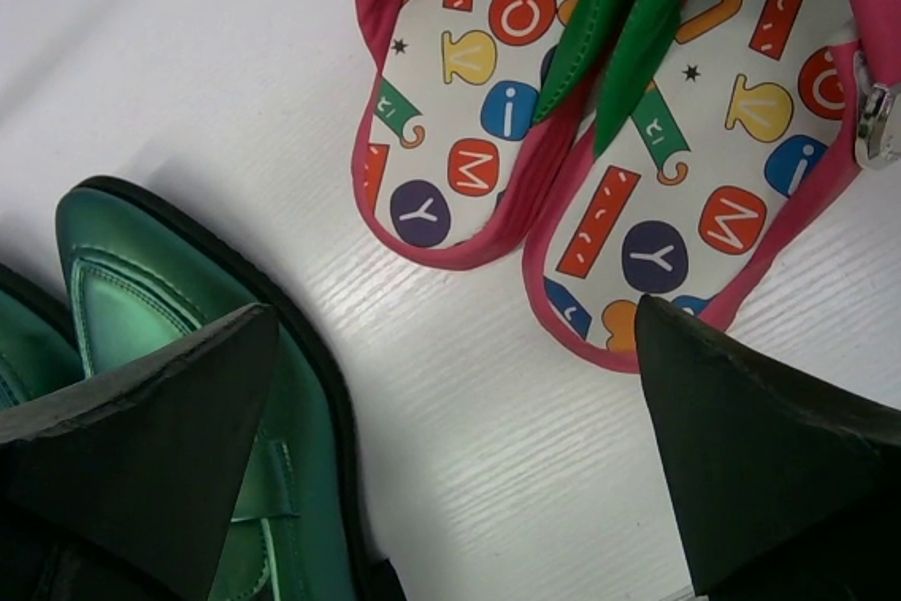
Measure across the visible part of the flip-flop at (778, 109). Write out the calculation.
Real size ~ 8.6 cm
Edge pixels: (621, 39), (891, 160)
Size in pixels = sqrt((891 - 621)**2 + (160 - 39)**2) = 296 px
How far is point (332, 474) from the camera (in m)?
0.278
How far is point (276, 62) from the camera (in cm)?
29.9
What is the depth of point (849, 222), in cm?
24.4
